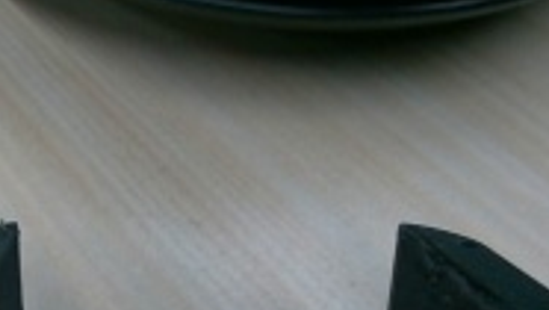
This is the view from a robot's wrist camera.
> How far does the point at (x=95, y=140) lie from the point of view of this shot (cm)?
13.7 cm
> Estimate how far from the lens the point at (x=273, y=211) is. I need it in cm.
13.3 cm
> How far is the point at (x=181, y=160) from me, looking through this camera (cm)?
13.7 cm
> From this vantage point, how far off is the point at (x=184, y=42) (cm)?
15.9 cm
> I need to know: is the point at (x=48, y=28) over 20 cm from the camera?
No
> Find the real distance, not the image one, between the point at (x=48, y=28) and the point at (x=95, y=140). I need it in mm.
38 mm
